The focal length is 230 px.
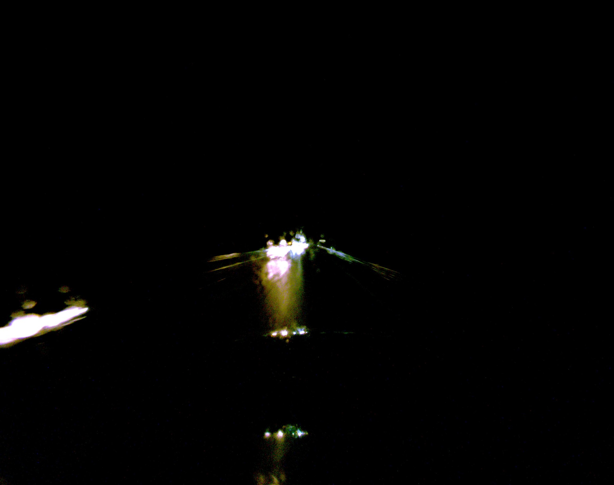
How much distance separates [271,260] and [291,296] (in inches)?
697

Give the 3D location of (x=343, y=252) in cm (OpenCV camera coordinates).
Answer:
(422, 149, 3047)

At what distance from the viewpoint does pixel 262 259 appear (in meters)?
22.9

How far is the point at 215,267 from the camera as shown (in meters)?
5.76

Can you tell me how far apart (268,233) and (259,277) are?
2673 cm

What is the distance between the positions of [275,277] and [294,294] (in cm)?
346

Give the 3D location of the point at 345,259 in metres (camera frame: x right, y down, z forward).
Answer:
(2.62, 1.44, 17.92)

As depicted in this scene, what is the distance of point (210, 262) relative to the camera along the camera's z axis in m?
5.90

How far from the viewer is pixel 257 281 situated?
9.26 m

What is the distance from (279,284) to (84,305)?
601cm

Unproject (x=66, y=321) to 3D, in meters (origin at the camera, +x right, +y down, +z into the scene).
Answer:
(-2.84, 0.91, 2.66)

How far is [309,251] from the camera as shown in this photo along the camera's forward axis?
7885 centimetres

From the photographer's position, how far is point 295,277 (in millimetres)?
10186

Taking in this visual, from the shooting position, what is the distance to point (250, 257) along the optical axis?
79.9 ft

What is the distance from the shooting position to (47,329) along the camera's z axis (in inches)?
97.9

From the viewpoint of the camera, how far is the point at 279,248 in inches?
954

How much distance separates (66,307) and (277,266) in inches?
844
